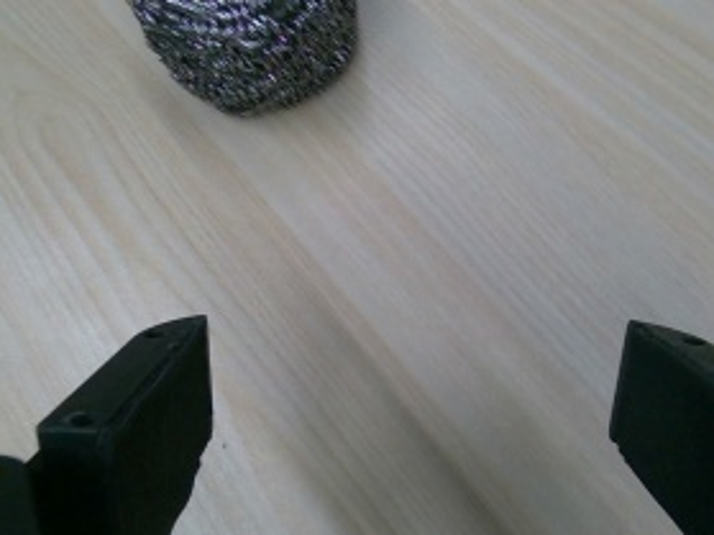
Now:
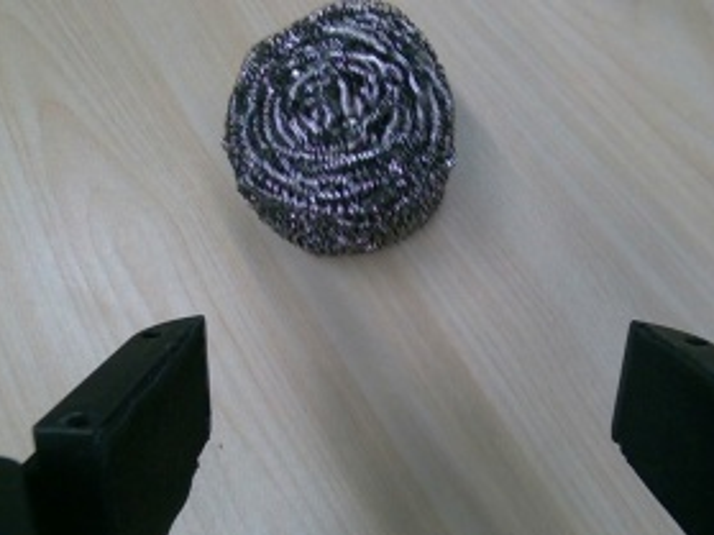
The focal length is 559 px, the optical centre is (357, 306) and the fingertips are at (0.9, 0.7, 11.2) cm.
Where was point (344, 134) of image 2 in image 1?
out of view
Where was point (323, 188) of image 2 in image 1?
[221, 8]
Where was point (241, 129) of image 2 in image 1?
out of view
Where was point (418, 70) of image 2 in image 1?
out of view
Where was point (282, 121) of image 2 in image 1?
out of view
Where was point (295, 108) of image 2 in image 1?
out of view
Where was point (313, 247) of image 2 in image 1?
[229, 97]
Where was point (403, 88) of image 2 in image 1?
out of view
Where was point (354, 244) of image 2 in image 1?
[269, 87]
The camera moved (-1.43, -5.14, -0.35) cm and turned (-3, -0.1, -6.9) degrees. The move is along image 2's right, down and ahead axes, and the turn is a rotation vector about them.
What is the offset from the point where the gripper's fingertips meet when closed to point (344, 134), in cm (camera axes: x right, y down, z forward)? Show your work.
In image 1: out of view, so can't triangulate
Depth ≈ 12.6 cm
Right of the camera = (x − centre x) × depth / focal length = (344 − 357) × 12.6 / 559 = -0.3 cm
Down from the camera = (y − centre y) × depth / focal length = (134 − 306) × 12.6 / 559 = -3.9 cm
From the fingertips = (right, down, depth) − fingertips = (-0.3, -3.9, 12.6) − (0.9, 0.7, 11.2) = (-1.2, -4.6, 1.4) cm
If I closed now, would that point be between the fingertips? no
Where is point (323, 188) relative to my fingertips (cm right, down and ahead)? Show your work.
In image 1: (221, 8)
Lens distortion: small
Without the rotation = (221, 8) rotated by (3, 0.1, 6.9) degrees = (258, -45)
Parallax in y = -45 − 188 = -233 px
Pixels from centre = -45 − 306 = -351 px
Depth = (focal length × move down − pixels from centre × move ahead) / parallax = (559 × (-5.14) − (-351) × (-0.35)) / (-233) = (-2873.26 − 122.85) / (-233) = -2996.11 / (-233) = 12.9 cm
Right of the camera = (x − centre x) × depth / focal length = (323 − 357) × 12.9 / 559 = -0.8 cm
Down from the camera = (y − centre y) × depth / focal length = (188 − 306) × 12.9 / 559 = -2.7 cm
From the fingertips = (right, down, depth) − fingertips = (-0.8, -2.7, 12.9) − (0.9, 0.7, 11.2) = (-1.7, -3.4, 1.7) cm
If I closed now, would that point be between the fingertips? no
